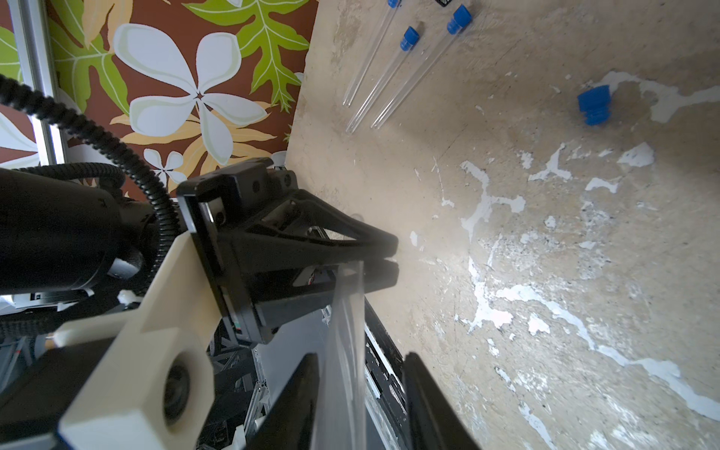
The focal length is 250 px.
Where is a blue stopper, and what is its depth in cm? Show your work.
Pixel: (593, 100)
Opposite edges: (592, 89), (599, 123)
Apparent span = √((599 − 592)² + (123 − 89)²) = 35 px
True span ≈ 2.1 cm
Depth = focal length × true span / apparent span = 250 × 2.1 / 35 = 15.0 cm
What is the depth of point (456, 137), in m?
0.260
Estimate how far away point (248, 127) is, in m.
0.615
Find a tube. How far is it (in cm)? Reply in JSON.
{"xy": [411, 36], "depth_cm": 29.4}
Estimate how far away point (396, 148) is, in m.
0.329
